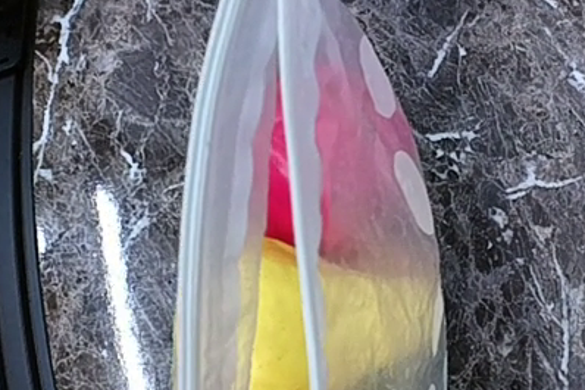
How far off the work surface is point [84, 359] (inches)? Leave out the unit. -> 0.0
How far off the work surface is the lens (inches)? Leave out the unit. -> 12.7
